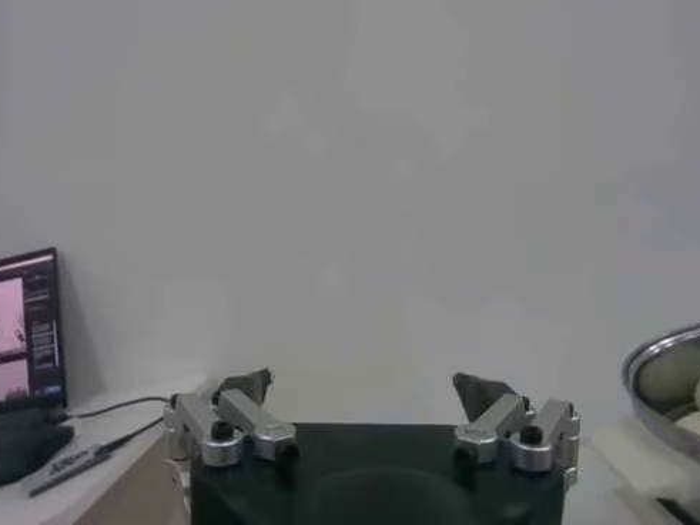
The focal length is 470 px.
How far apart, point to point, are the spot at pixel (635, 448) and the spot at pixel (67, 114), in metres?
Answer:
0.873 m
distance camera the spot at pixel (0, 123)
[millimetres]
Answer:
774 mm
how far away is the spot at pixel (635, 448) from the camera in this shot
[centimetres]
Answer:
34.0 cm
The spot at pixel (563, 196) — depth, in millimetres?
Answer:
672 mm
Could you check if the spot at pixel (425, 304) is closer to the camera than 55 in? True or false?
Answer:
True
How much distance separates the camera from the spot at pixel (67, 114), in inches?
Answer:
29.9 in
